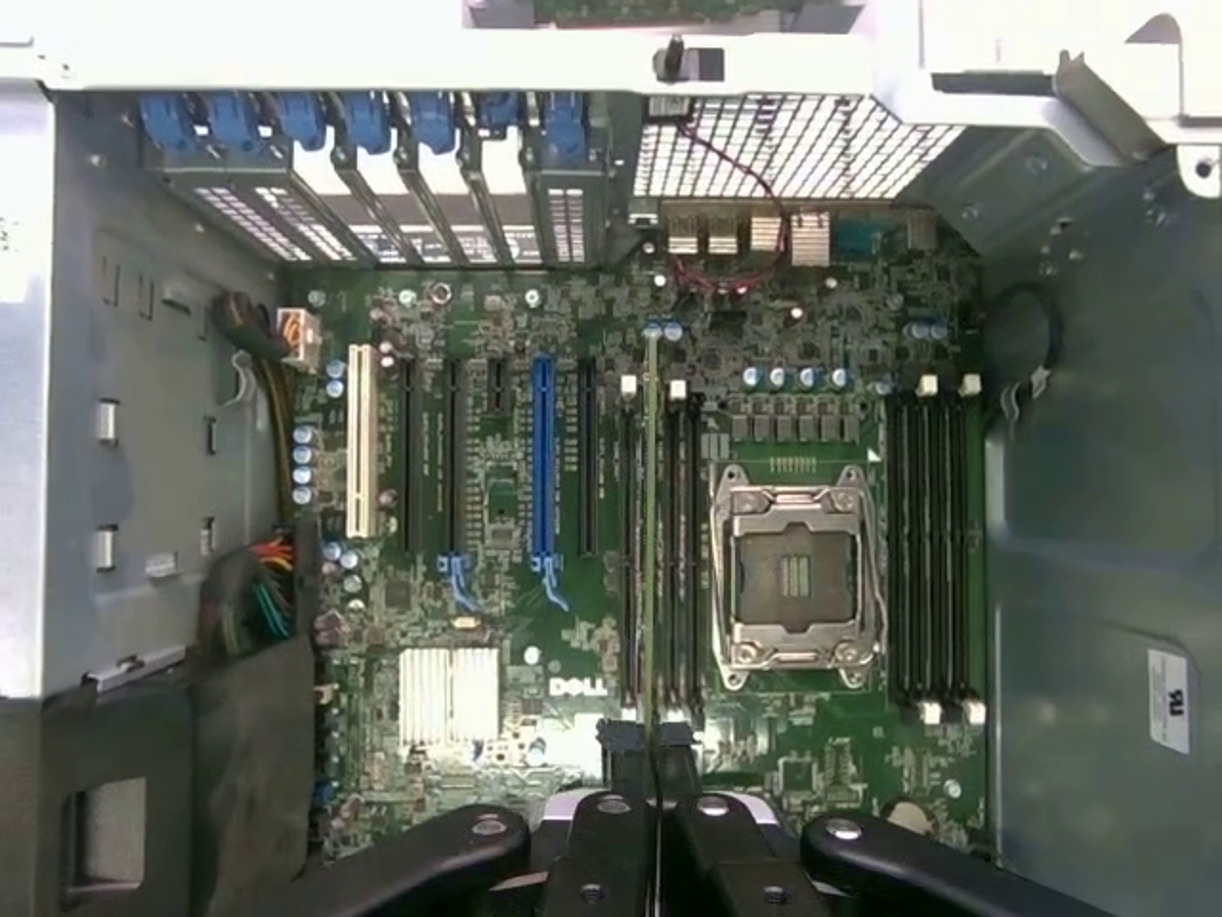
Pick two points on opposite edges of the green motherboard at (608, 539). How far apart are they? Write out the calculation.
Physical size ≈ 26.3 cm
Edge pixels: (324, 545), (899, 534)
Size in the image = √((899 - 324)² + (545 - 534)²) = 575 px
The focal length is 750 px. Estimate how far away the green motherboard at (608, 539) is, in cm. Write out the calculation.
Distance from the camera = focal length × physical size / size in the image = 750 × 26.3 / 575 = 34.3 cm
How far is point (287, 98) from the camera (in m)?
0.22
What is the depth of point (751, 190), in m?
0.31
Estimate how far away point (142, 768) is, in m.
0.21
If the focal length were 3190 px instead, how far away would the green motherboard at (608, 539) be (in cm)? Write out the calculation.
Distance from the camera = focal length × physical size / size in the image = 3190 × 26.3 / 575 = 145.9 cm
